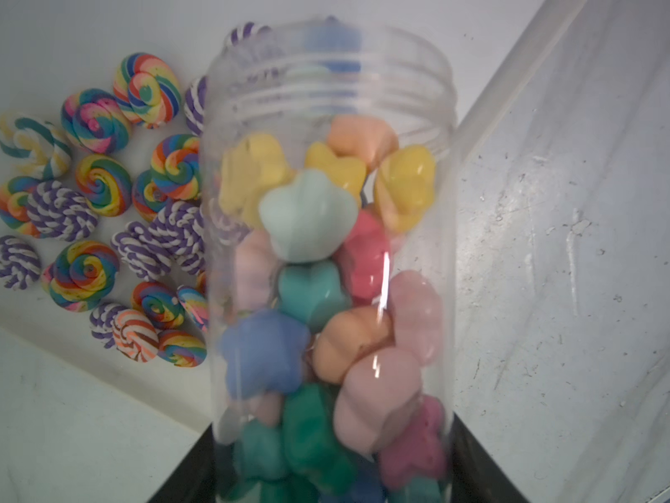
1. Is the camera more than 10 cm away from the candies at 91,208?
Yep.
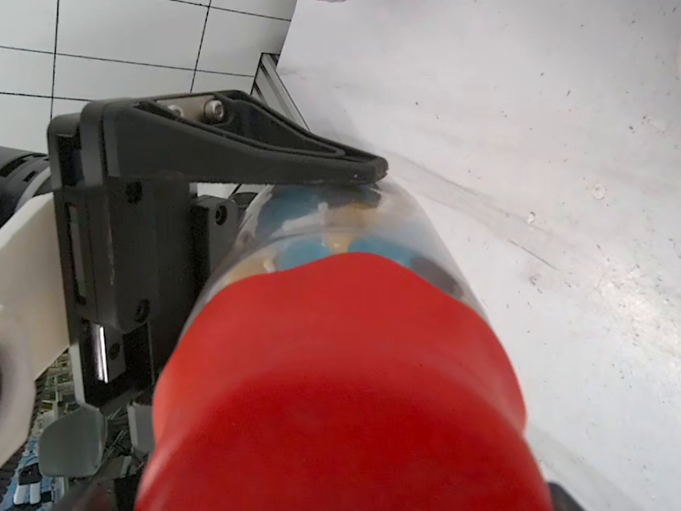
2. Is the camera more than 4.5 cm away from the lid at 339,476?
Yep.
